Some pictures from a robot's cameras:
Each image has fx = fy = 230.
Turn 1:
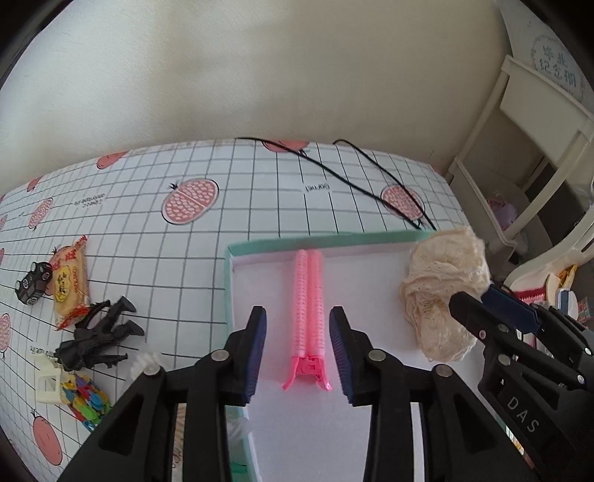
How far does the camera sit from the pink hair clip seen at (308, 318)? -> Around 6.1 inches
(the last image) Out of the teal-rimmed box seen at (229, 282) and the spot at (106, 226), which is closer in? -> The teal-rimmed box seen at (229, 282)
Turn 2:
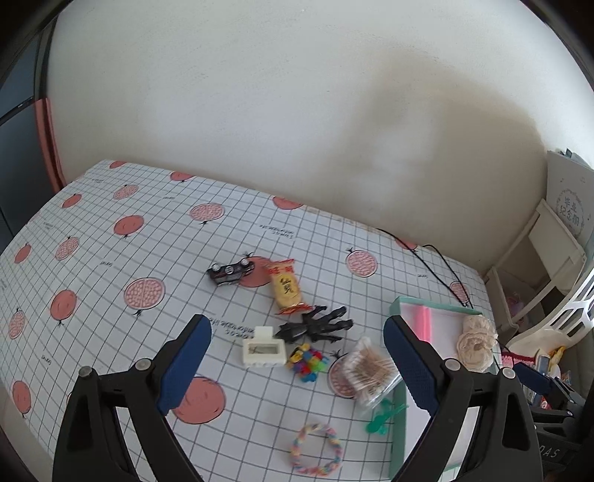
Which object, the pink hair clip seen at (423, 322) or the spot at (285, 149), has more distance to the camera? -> The spot at (285, 149)
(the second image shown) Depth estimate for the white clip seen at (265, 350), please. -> Around 10.1 inches
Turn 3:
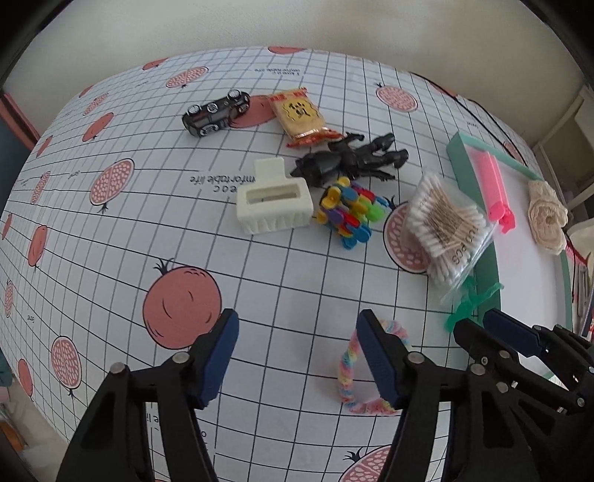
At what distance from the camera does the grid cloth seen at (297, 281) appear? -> Around 6.5 inches
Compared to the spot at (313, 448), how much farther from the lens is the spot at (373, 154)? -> Around 3.0 inches
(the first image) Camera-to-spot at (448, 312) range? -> Around 5.9 inches
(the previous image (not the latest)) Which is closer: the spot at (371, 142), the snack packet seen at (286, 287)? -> The snack packet seen at (286, 287)
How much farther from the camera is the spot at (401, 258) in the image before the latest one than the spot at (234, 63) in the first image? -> 8.5 inches
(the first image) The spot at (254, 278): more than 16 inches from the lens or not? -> No
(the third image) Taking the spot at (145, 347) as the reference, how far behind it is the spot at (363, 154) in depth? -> Around 1.3 inches
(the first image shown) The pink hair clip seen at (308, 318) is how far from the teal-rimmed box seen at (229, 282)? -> Around 2.5 inches
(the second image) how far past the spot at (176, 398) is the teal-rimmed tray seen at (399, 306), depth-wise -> Around 10.5 inches
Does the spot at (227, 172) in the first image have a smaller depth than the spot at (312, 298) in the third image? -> No
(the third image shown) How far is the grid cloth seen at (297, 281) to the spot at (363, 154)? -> Around 4.8 inches
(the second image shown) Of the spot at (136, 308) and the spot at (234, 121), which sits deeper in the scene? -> The spot at (234, 121)
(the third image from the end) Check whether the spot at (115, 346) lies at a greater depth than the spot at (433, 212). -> No
